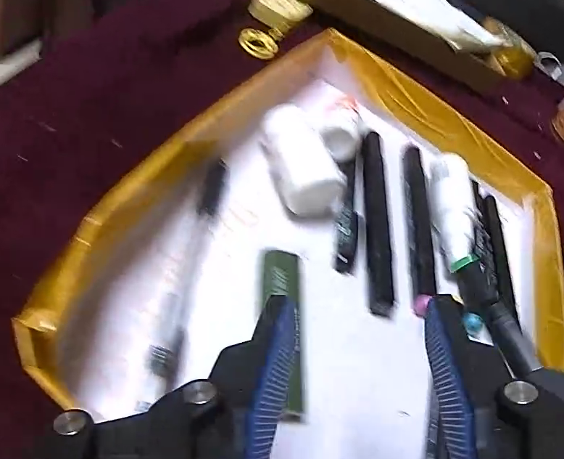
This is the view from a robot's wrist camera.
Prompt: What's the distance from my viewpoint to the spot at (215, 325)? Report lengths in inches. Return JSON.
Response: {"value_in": 7.3}

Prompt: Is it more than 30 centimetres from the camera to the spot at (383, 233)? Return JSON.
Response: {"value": false}

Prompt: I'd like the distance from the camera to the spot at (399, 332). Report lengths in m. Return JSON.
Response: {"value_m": 0.221}

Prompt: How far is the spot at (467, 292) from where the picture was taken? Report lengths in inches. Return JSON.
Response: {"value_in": 9.7}

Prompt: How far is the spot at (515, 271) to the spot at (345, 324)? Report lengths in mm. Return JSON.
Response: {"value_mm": 158}

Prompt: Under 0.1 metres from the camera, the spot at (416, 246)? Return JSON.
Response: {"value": false}

